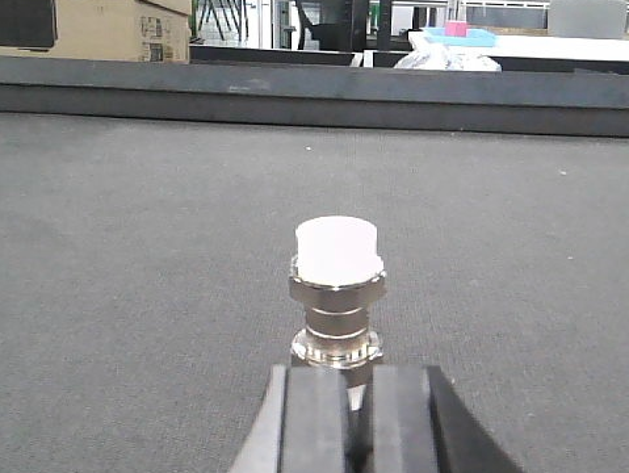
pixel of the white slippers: Not visible
true distance the valve @ [336, 291] to the point at [532, 287] (cm): 23
